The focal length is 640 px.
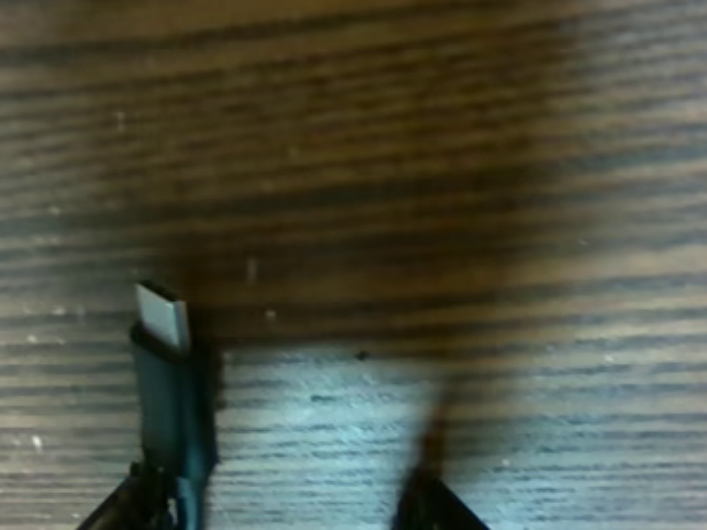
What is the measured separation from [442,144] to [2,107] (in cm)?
5.2

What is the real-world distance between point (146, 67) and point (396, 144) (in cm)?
3.0

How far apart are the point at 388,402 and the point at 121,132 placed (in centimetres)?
5.0

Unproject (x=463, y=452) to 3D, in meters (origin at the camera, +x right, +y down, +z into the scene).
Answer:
(0.016, 0.027, 0.093)

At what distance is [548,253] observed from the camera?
79 mm

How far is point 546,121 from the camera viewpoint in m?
0.072

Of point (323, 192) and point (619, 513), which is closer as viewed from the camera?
point (323, 192)

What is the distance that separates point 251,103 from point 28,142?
0.028 m

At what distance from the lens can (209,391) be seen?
9.0 centimetres

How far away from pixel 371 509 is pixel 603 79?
0.224ft

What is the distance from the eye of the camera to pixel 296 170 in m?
0.075

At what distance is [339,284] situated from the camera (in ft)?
0.268

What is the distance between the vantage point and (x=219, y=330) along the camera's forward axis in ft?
0.280

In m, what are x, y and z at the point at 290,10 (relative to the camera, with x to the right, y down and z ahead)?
(-0.007, -0.027, 0.068)

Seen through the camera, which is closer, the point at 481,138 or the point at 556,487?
the point at 481,138

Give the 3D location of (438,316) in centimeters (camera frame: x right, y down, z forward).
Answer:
(1.1, 0.7, 8.3)

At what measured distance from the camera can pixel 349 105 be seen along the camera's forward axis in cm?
7.2

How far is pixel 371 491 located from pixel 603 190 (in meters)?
0.054

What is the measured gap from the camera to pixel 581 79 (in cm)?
7.0

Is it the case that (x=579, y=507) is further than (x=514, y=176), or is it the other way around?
(x=579, y=507)

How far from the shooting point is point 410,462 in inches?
3.70
